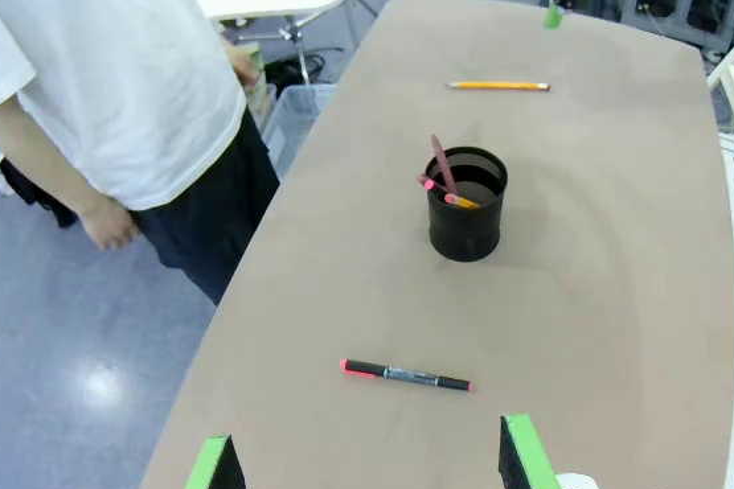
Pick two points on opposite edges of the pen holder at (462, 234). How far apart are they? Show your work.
True span ~ 12.4 cm
Opposite edges: (456, 259), (472, 146)
Span in the image = sqrt((472 - 456)**2 + (259 - 146)**2) = 114 px
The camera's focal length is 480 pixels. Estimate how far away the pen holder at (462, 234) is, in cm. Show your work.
Depth = focal length * true span / span in the image = 480 * 12.4 / 114 = 52.2 cm
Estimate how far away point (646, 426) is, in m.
0.416
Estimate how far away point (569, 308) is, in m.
0.485
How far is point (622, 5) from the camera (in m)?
1.816
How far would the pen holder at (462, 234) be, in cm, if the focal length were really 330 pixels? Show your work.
Depth = focal length * true span / span in the image = 330 * 12.4 / 114 = 35.9 cm
